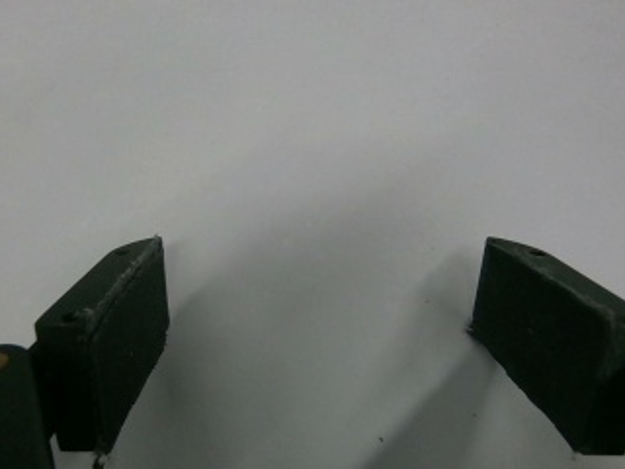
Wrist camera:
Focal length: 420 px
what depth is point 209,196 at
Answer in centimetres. 12.5
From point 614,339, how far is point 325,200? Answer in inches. 3.0
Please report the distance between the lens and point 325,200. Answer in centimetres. 12.6
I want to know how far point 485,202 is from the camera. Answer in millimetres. 127
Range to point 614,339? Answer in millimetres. 66
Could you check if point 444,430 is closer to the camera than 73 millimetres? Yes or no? No
